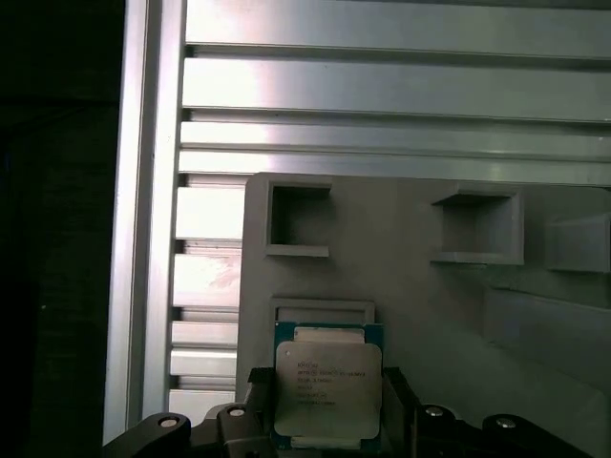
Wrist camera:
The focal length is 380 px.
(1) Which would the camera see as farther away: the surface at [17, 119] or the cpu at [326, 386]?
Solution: surface at [17, 119]
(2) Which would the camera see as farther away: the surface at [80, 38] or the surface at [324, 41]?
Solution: surface at [80, 38]
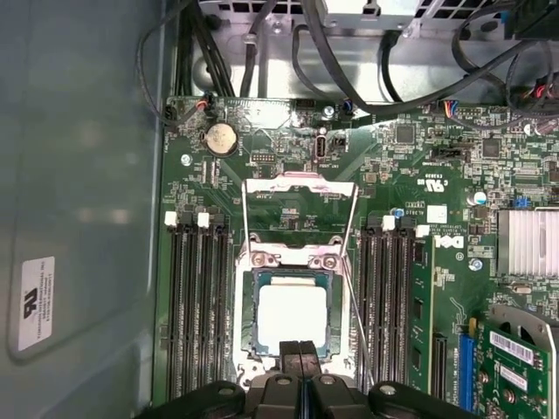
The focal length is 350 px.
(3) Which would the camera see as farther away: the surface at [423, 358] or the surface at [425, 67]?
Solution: surface at [425, 67]
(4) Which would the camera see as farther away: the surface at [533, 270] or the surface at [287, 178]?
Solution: surface at [533, 270]
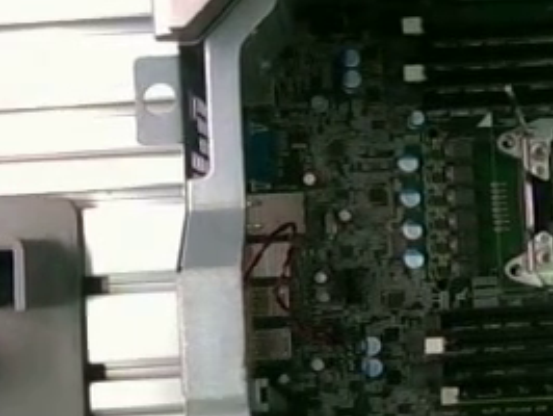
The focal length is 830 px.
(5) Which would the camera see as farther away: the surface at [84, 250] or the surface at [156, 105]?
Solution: surface at [84, 250]
